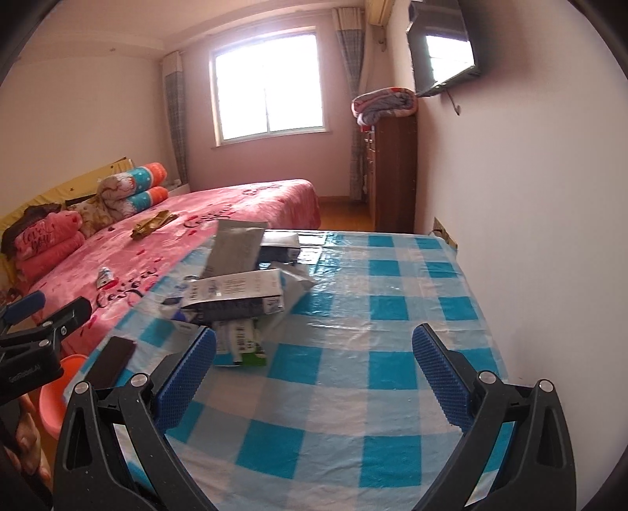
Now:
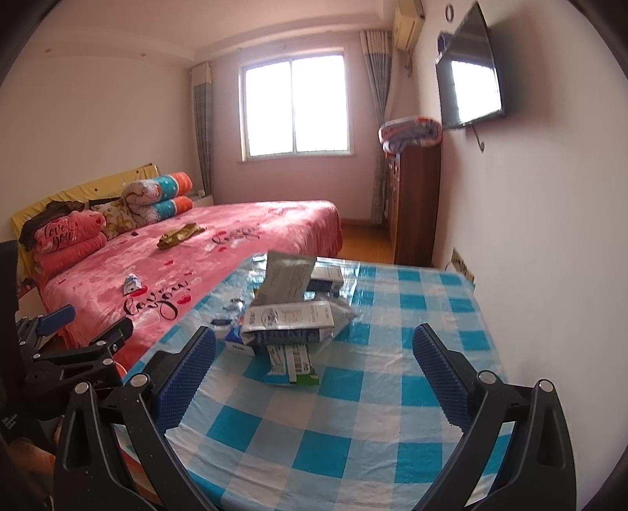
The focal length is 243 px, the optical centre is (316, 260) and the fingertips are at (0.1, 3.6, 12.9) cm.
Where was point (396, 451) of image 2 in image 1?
[361, 446]
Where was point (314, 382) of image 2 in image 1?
[261, 362]
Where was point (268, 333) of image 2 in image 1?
[206, 306]
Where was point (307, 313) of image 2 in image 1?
[251, 282]
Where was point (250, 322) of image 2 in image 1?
[191, 296]
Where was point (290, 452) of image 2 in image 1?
[233, 446]
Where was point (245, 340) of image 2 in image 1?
[187, 317]
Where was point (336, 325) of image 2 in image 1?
[288, 294]
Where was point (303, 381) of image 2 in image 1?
[249, 361]
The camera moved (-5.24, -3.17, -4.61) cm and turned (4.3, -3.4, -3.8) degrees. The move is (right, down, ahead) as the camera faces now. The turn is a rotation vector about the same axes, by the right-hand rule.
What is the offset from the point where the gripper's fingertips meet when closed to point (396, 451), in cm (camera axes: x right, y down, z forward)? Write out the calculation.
In image 1: (361, 446)
Lens distortion: too large to triangulate
Depth ≈ 20.0 cm
Right of the camera ≈ 9.1 cm
Down from the camera ≈ 21.6 cm
Offset = (right, down, depth) − fingertips = (9.1, 21.6, 20.0) − (0.1, 3.6, 12.9) = (9.0, 18.0, 7.1) cm
Between the fingers? no
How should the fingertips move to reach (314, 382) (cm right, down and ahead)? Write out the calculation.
In image 1: (261, 362)
Lens distortion: too large to triangulate
Depth ≈ 28.9 cm
Right of the camera ≈ -0.2 cm
Down from the camera ≈ 16.0 cm
Offset = (right, down, depth) − fingertips = (-0.2, 16.0, 28.9) − (0.1, 3.6, 12.9) = (-0.3, 12.4, 16.0) cm
Between the fingers? no
